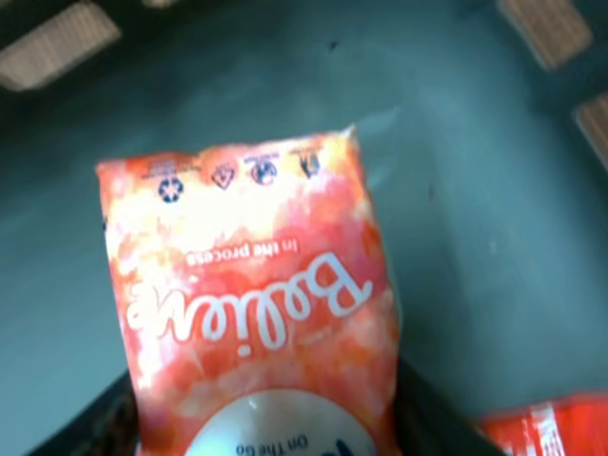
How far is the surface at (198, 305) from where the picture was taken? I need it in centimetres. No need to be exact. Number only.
7
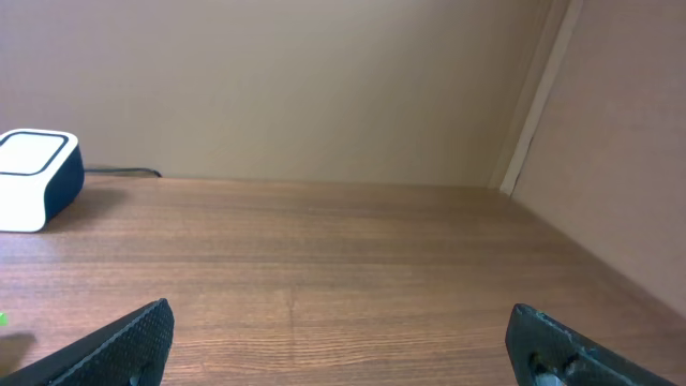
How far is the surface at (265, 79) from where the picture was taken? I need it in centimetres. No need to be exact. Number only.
55
